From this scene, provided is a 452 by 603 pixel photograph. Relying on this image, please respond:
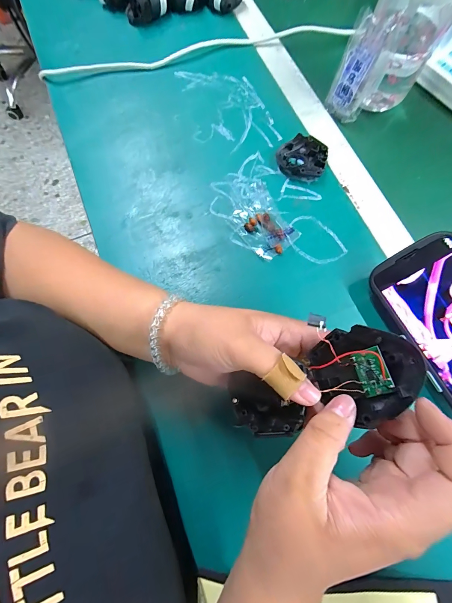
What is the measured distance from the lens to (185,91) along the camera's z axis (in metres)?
0.396

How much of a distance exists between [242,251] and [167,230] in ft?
0.303

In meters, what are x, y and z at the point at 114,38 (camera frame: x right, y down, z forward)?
(-0.180, -0.422, 0.458)

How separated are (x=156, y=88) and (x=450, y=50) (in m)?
0.405

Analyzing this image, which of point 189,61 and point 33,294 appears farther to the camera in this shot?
point 189,61

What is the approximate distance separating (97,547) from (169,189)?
337 millimetres

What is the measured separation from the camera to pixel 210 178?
357 mm

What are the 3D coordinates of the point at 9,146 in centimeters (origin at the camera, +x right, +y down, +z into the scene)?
(-100.0, -71.7, 131.7)

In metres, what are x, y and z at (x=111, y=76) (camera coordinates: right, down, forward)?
(-0.164, -0.324, 0.410)

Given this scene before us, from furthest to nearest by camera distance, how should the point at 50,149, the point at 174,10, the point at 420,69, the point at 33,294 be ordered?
the point at 50,149, the point at 174,10, the point at 420,69, the point at 33,294

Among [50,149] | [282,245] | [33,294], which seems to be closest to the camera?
[33,294]

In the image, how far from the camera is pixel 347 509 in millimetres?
139

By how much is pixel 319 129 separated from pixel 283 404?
362mm

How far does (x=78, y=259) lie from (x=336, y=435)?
0.233 metres

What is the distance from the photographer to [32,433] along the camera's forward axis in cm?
15.0

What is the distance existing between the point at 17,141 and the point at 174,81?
1.360 metres

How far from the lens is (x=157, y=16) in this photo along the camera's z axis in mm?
443

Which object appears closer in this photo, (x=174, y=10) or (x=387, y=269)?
(x=387, y=269)

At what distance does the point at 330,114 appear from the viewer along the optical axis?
1.285ft

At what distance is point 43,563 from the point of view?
0.462 ft

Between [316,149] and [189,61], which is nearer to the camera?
[316,149]

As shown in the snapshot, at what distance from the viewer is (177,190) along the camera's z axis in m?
0.352

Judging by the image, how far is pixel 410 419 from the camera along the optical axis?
158 millimetres
